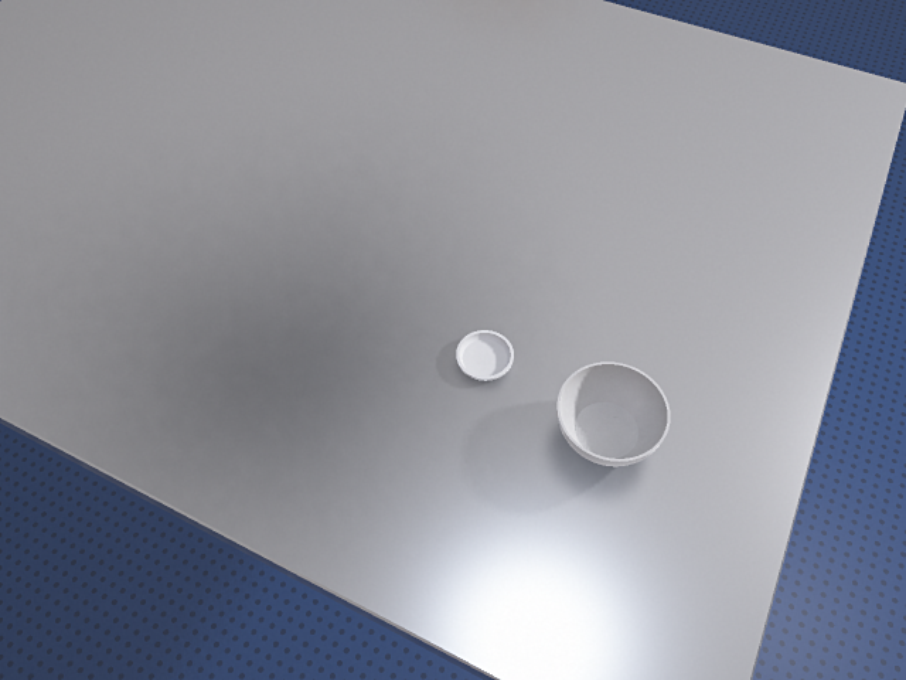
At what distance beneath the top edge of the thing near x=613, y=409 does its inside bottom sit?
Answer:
4.0 cm
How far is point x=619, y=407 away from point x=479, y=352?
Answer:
14.7 cm
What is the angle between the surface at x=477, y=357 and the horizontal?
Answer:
0 deg
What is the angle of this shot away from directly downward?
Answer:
33 deg
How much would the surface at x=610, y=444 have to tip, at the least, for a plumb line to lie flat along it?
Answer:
90 deg
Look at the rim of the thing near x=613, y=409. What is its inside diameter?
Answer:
9.5 cm
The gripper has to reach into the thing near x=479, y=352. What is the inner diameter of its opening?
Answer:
5.1 cm
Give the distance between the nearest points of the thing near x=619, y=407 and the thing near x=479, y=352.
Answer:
6.5 cm
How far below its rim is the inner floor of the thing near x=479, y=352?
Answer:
0.8 cm
